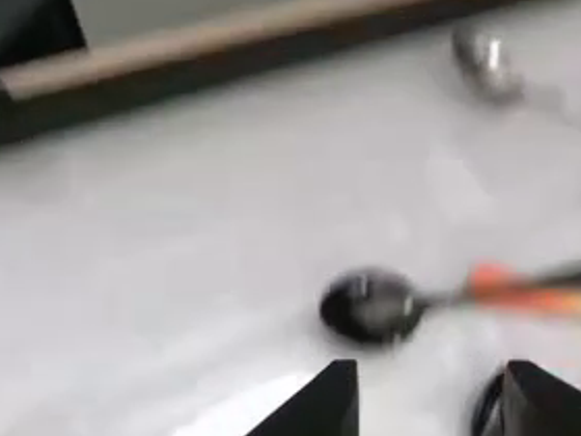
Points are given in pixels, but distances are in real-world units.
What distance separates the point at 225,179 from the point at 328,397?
0.283 m

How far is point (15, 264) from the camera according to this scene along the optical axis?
34.4cm

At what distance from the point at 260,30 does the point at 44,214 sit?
15.3cm

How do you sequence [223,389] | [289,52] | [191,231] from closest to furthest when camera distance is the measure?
1. [223,389]
2. [191,231]
3. [289,52]

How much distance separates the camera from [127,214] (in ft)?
1.167

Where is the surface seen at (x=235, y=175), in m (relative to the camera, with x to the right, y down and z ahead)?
(-0.028, -0.022, 0.367)

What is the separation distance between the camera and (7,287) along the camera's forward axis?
1.111ft

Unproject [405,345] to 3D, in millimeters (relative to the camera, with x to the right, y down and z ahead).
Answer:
(58, 64, 332)

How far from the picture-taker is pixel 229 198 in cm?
36.1

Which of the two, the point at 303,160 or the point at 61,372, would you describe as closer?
the point at 61,372

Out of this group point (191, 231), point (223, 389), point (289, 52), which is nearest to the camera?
point (223, 389)

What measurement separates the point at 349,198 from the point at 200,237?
8.1 cm

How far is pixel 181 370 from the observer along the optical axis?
1.063ft

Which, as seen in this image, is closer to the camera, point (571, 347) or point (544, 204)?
point (571, 347)

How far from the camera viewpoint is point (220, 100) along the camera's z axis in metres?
0.385

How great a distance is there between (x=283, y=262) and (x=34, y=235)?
0.405ft

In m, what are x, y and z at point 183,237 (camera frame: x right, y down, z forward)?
(-0.053, 0.011, 0.352)

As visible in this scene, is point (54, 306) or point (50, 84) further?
point (50, 84)

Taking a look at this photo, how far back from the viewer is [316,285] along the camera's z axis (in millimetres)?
344

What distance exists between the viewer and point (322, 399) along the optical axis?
0.288ft

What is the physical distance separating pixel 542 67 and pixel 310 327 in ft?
0.715

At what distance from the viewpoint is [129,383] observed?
321 millimetres

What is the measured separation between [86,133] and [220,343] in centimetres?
13.5
